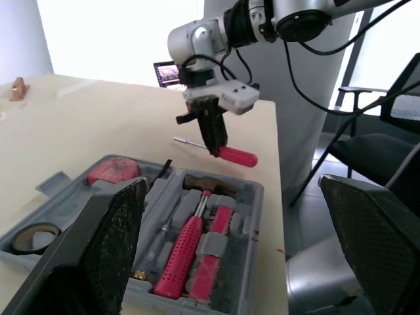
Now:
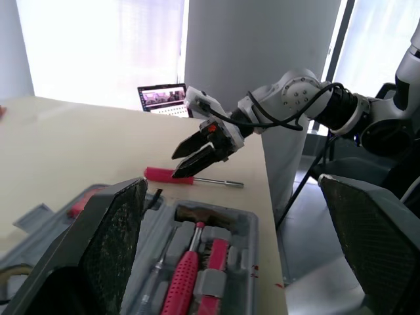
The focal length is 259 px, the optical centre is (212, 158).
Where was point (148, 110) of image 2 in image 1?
[165, 86]
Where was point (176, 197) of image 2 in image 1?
[185, 168]
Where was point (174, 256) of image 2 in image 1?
[180, 220]
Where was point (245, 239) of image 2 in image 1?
[249, 207]
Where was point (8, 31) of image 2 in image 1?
[28, 8]
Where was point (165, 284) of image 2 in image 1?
[170, 244]
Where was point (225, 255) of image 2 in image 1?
[228, 220]
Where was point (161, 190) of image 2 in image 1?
[170, 161]
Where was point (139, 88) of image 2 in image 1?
[155, 64]
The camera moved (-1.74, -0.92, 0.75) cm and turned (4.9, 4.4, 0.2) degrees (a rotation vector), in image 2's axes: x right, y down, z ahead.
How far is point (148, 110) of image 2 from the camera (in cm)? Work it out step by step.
Match in image 1: (165, 86)
Lens distortion: small
Without the rotation = (165, 86) rotated by (-4.9, -4.4, -0.2) degrees = (145, 109)
Shift in x = 145 - 148 = -3 px, too small to triangulate
Depth by eye: about 104.9 cm
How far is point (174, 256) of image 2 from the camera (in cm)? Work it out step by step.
Match in image 1: (180, 220)
Lens distortion: small
Without the rotation = (180, 220) rotated by (-4.9, -4.4, -0.2) degrees = (159, 245)
Shift in x = 159 - 174 = -15 px
Pixels from centre = 159 - 212 = -53 px
Depth = (focal length * move right - pixels from centre * move ahead) / shift = (259 * (-1.74) - (-53) * 0.75) / (-15) = (-450.66 - (-39.75)) / (-15) = -410.91 / (-15) = 27.4 cm
